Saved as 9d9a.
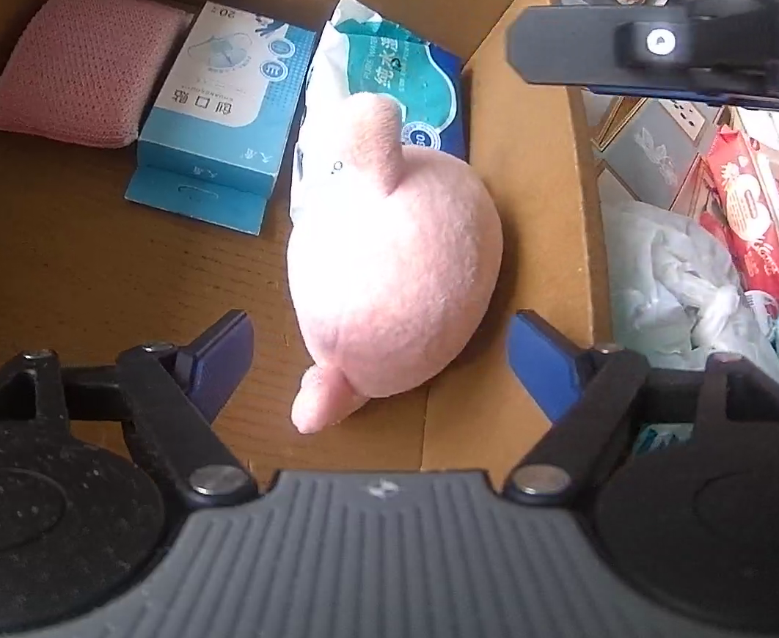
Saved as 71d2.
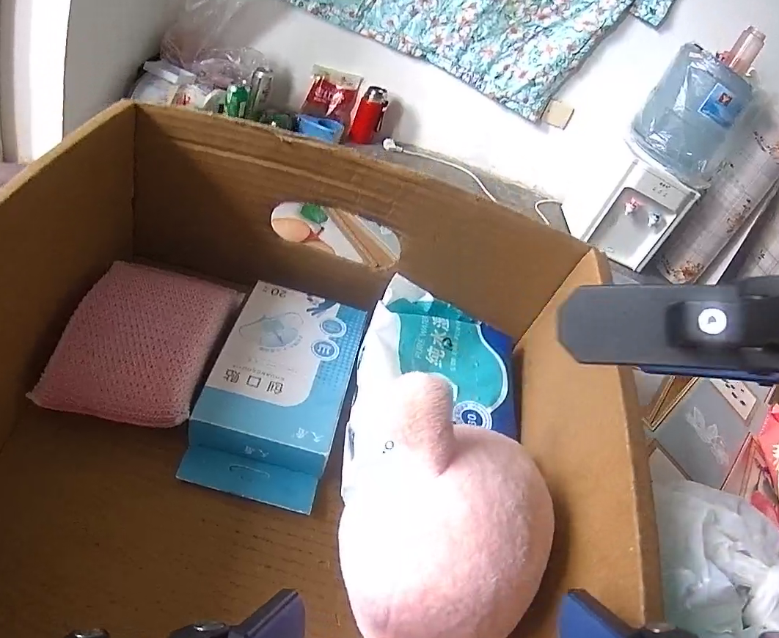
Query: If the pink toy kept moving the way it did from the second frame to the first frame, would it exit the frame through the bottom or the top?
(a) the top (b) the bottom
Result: (a)
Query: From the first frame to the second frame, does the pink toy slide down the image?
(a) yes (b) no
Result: (a)
